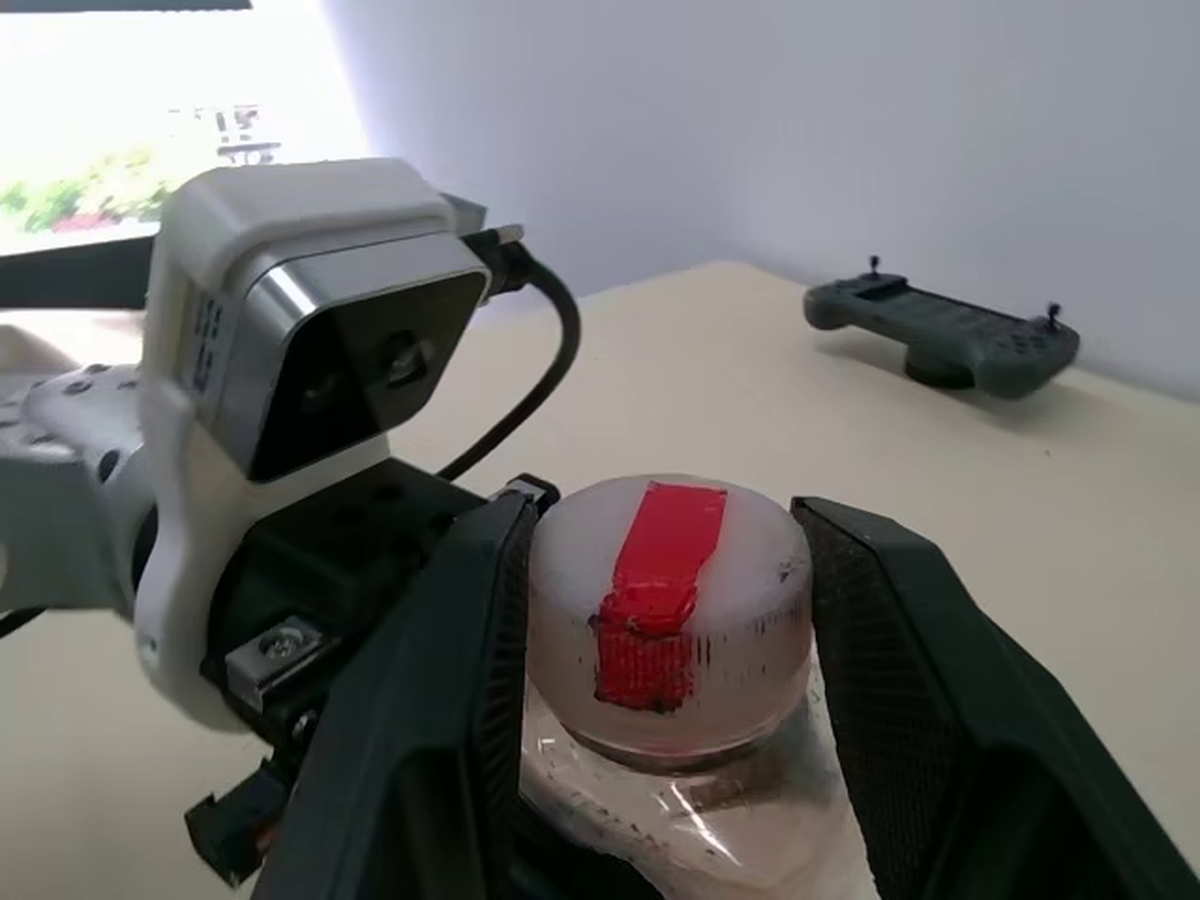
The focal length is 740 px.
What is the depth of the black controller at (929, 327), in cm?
56.2
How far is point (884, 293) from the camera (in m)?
0.62
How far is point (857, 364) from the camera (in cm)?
62.2
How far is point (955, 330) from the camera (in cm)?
54.5
